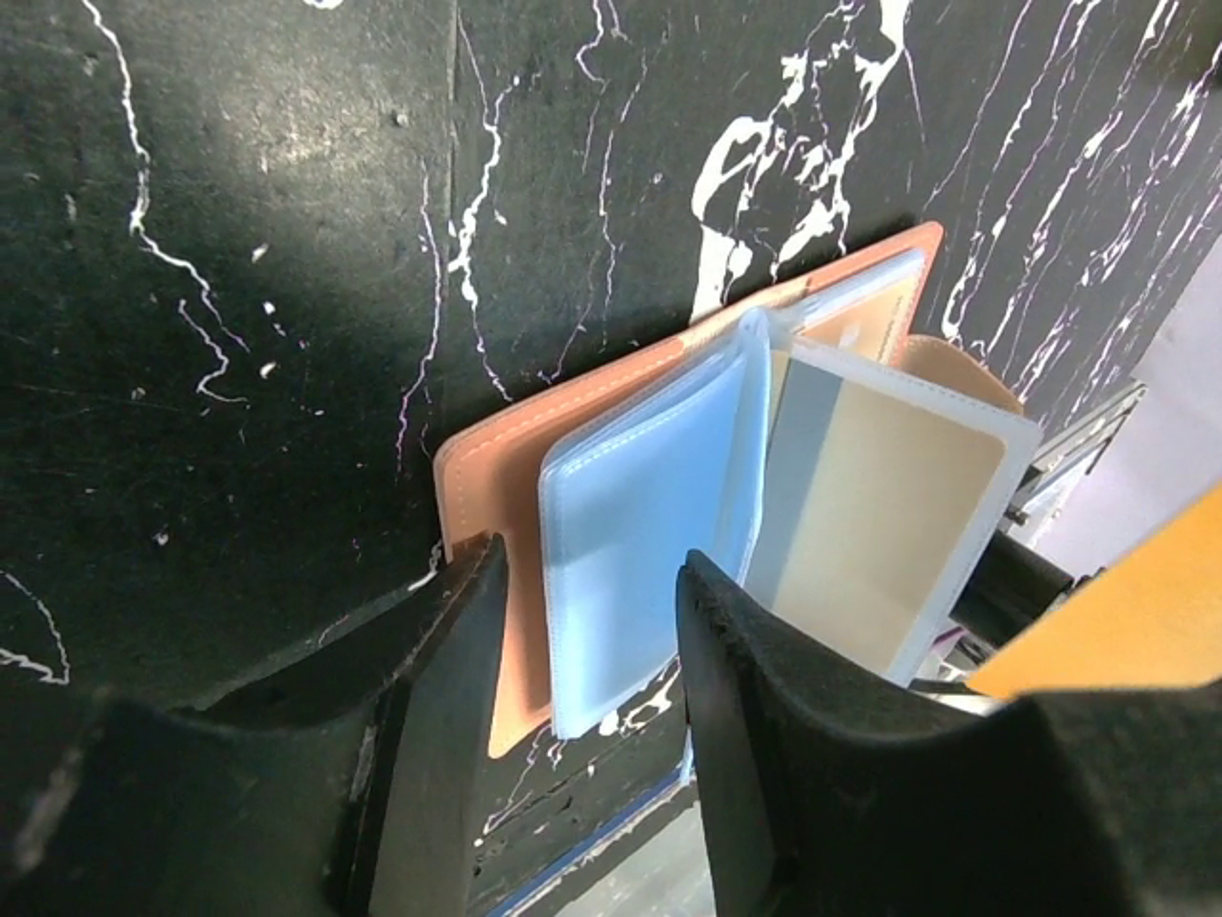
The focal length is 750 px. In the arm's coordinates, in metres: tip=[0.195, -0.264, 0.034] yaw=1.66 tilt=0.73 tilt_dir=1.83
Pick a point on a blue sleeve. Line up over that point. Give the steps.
Blue sleeve: pixel (642, 543)
Going straight down, the gripper lands at: (573, 545)
Gap right in the picture ≈ 0.020 m
Gap up in the picture ≈ -0.014 m
Picture right, in the arm's axes = (cos(yaw), sin(yaw)) = (cos(1.66), sin(1.66)) = (-0.089, 0.996)
Picture up, in the arm's axes = (-sin(yaw), cos(yaw)) = (-0.996, -0.089)
Move = gap right × picture right + gap up × picture up = 0.020 × (-0.089, 0.996) + (-0.014) × (-0.996, -0.089) = (0.012, 0.021) m
New position = tip + move = (0.195, -0.264) + (0.012, 0.021) = (0.207, -0.243) m
Length of the move = √(0.012² + 0.021²) = 0.024 m
Lined up before moving (within 0.02 m)? 0.024 ≥ 0.02, so no
